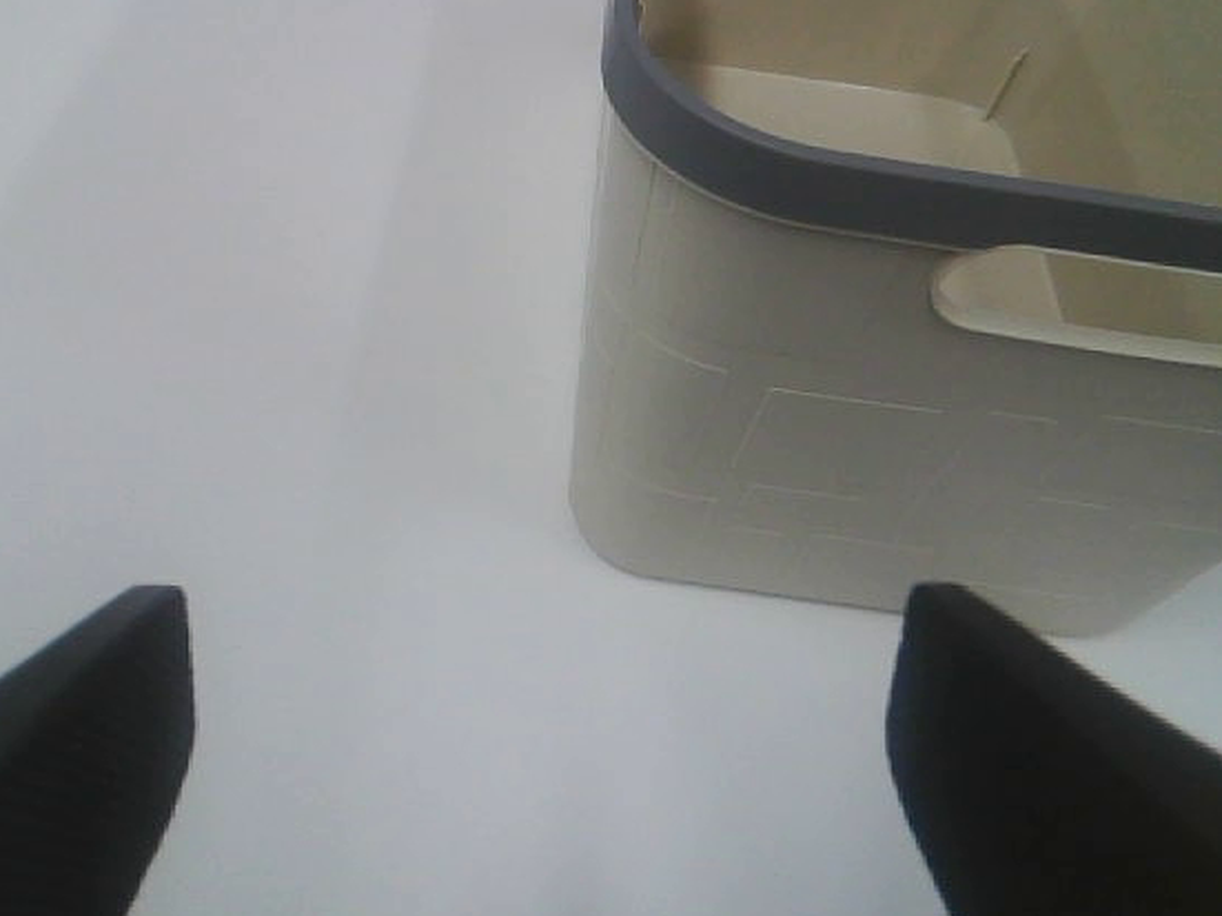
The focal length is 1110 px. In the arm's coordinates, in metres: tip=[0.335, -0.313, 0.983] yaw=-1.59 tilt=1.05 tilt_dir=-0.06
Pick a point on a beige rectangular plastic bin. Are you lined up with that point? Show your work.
Beige rectangular plastic bin: pixel (921, 327)
Spot straight below the gripper: below the image
Offset right in the image ≈ 0.099 m
Offset up in the image ≈ 0.123 m
Image right, in the arm's axes = (cos(yaw), sin(yaw)) = (cos(-1.59), sin(-1.59)) = (-0.019, -1.000)
Image up, in the arm's axes = (-sin(yaw), cos(yaw)) = (1.000, -0.019)
Move = offset right × image right + offset up × image up = 0.099 × (-0.019, -1.000) + 0.123 × (1.000, -0.019) = (0.121, -0.101) m
Target = tip + move = (0.335, -0.313) + (0.121, -0.101) = (0.456, -0.414) m
Distance to move = √(0.121² + (-0.101)²) = 0.158 m
Lined up (within 0.02 m)? 0.158 ≥ 0.02, so no
